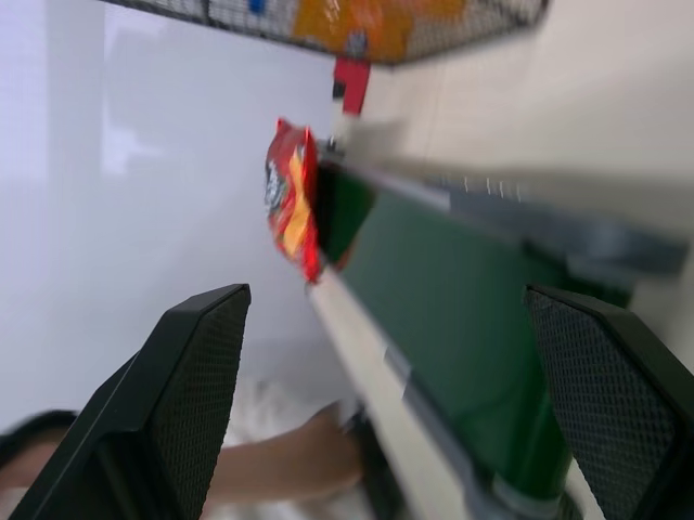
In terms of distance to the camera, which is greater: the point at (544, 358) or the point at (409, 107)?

Farther: the point at (409, 107)

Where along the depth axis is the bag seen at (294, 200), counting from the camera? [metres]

0.411 m, roughly.

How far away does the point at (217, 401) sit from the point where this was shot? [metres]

It's about 0.080 m away.

